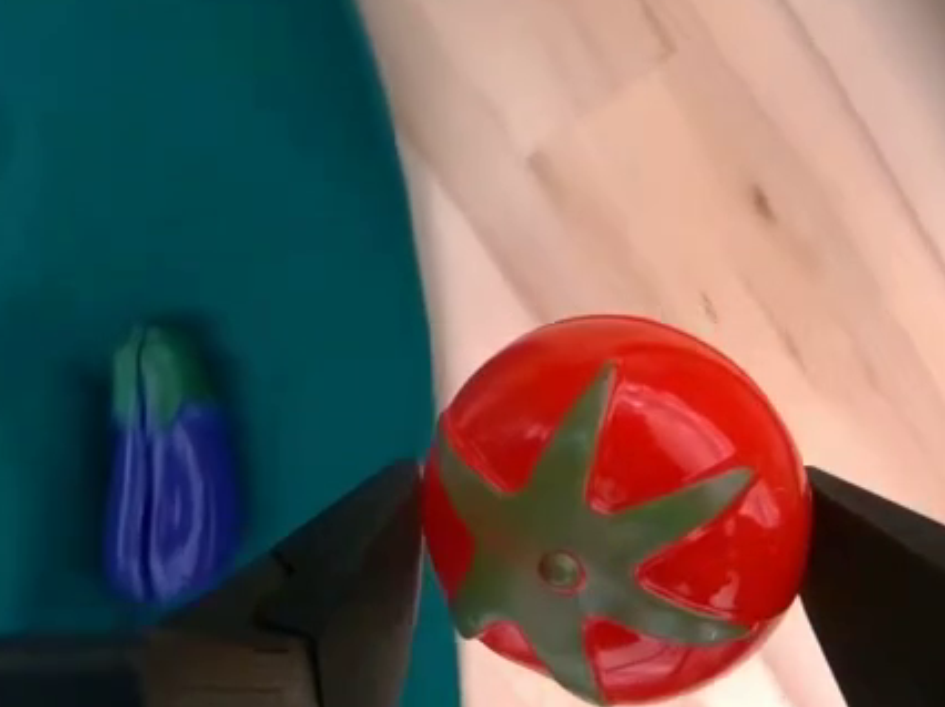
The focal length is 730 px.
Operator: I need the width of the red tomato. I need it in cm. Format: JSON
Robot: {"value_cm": 4.9}
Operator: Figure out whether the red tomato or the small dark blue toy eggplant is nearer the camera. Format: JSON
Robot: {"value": "red tomato"}
